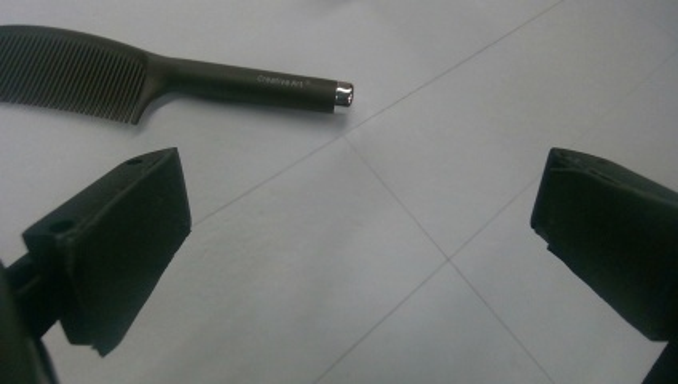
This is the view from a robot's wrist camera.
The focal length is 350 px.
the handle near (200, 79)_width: 1.7 cm
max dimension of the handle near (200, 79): 10.2 cm
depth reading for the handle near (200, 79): 19.1 cm
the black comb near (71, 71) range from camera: 18.7 cm
